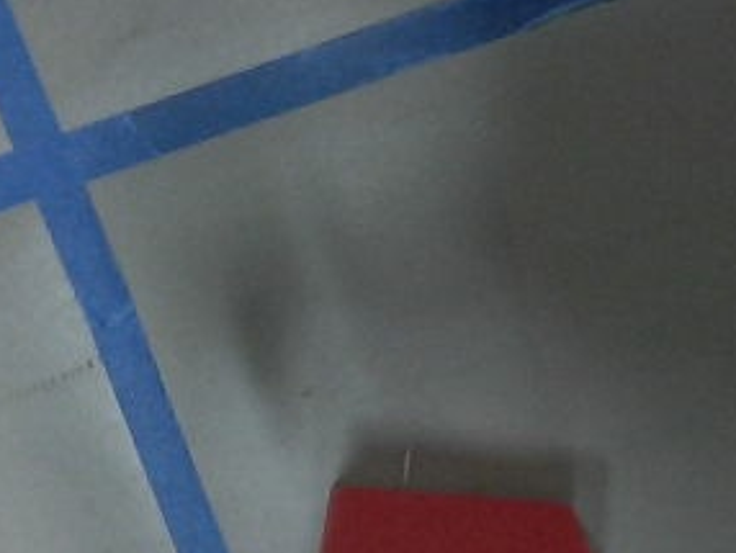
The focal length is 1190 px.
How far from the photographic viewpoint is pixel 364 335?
0.231m

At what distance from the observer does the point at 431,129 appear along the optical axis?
223 millimetres

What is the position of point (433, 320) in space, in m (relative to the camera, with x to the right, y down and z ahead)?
(0.013, 0.008, 0.230)

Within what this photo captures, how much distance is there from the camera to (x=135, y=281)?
0.230m

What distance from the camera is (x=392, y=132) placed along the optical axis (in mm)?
224

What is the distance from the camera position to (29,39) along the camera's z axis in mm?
222

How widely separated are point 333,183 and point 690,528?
0.099 meters

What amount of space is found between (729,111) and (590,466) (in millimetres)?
73

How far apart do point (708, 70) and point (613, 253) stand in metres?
0.037

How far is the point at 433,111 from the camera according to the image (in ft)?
0.731

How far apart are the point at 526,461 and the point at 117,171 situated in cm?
9.7

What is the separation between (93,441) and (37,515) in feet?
0.065

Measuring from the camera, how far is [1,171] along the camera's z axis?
0.226 meters

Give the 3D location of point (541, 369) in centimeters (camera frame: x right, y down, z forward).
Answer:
(3.4, 1.8, 23.1)

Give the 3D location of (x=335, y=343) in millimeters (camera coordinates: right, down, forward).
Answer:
(-6, 13, 231)

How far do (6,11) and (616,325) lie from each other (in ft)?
0.419

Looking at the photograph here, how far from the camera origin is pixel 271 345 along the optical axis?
0.759 feet

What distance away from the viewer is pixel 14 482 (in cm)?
23.7
